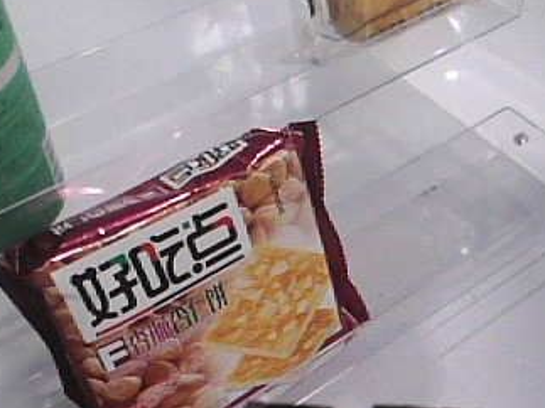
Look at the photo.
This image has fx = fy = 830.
The true width of the dark red snack bag is 136 millimeters.
The z-distance from the camera to the dark red snack bag is 347 millimeters.
